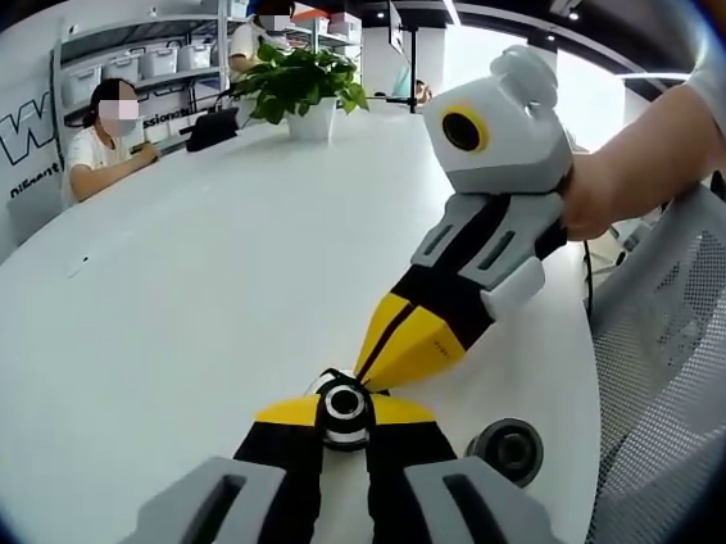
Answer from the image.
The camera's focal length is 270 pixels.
Between the metal wheel at [345, 402] and the surface at [404, 420], the lens is nearest to the surface at [404, 420].
Of the surface at [323, 318] and the surface at [162, 413], the shallower in depth is the surface at [162, 413].
The camera is separated from the surface at [430, 168] by 49.1 cm.
Looking at the surface at [331, 84] and the surface at [267, 443], what sits nearer the lens is the surface at [267, 443].
The estimated depth of the surface at [234, 270] from the camera is 23.1 cm.
The surface at [234, 270] and the metal wheel at [345, 402] are 16.9 cm apart.
